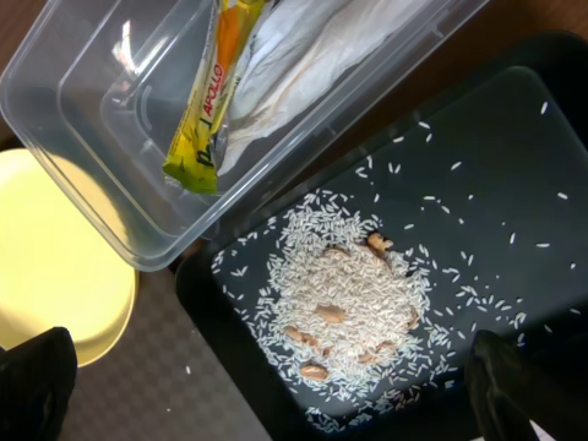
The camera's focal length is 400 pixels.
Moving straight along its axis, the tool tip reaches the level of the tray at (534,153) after 15.7 centimetres.
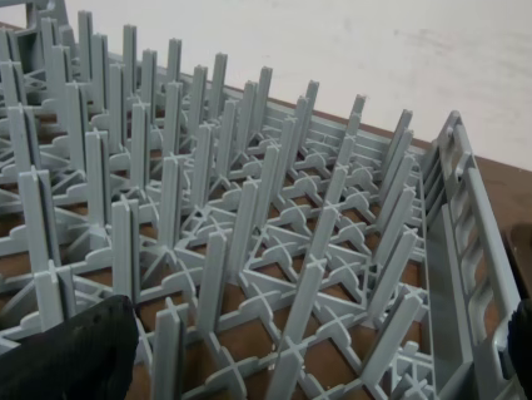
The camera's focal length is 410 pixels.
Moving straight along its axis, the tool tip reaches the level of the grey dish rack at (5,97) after 30.7 centimetres.
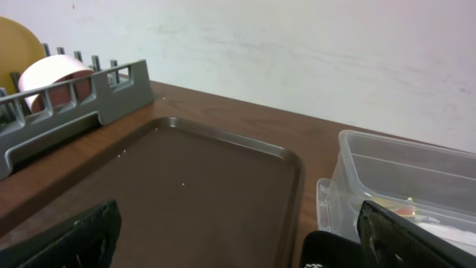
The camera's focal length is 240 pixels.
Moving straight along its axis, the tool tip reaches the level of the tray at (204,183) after 21.5 centimetres.
